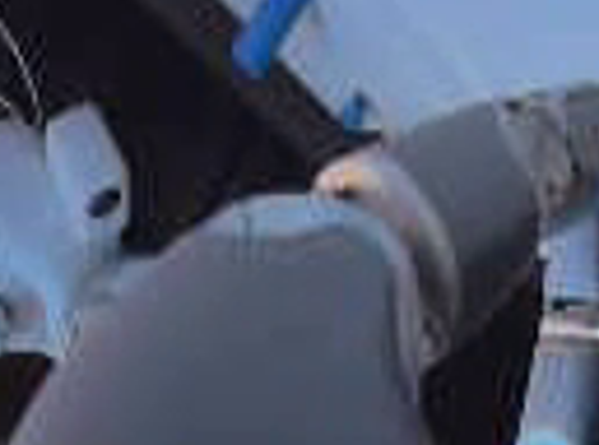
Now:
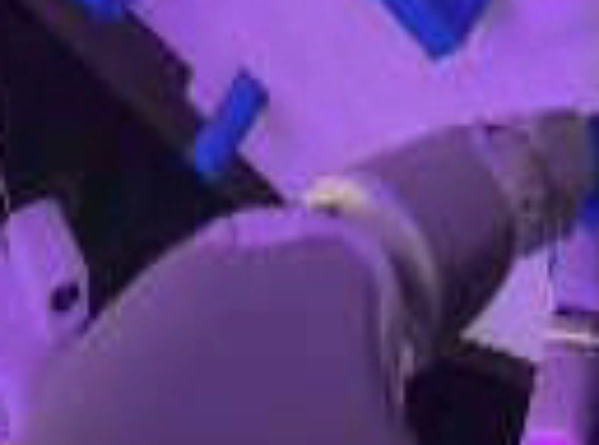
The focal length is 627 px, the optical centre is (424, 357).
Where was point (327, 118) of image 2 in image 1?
[373, 15]
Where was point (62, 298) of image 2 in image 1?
[102, 204]
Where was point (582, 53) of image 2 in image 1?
out of view
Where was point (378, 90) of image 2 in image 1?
out of view
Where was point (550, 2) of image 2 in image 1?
out of view
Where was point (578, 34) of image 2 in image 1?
out of view
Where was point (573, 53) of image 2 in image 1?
out of view
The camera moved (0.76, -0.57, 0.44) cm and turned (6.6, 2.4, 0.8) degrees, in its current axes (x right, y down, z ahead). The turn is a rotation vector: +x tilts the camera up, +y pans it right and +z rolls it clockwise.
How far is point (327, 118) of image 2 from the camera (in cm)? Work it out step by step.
Match in image 1: (373, 15)
Lens distortion: too large to triangulate
Depth by eye ~ 23.9 cm
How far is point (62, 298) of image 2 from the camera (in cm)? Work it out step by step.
Match in image 1: (102, 204)
Lens distortion: too large to triangulate
Depth by eye ~ 28.8 cm
